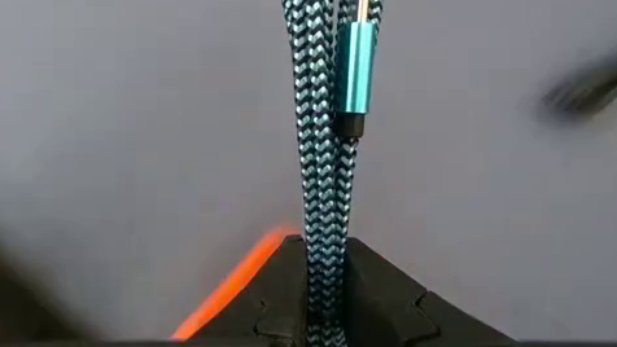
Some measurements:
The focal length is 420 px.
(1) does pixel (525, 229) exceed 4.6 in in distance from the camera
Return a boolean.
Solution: true
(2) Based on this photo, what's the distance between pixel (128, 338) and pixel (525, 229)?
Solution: 10.3 in
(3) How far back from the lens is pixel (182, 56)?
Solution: 9.5 in
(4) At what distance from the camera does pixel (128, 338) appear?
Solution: 10.5 in
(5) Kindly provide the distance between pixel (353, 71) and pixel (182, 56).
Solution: 7.2 in
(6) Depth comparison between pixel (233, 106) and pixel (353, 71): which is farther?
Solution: pixel (233, 106)
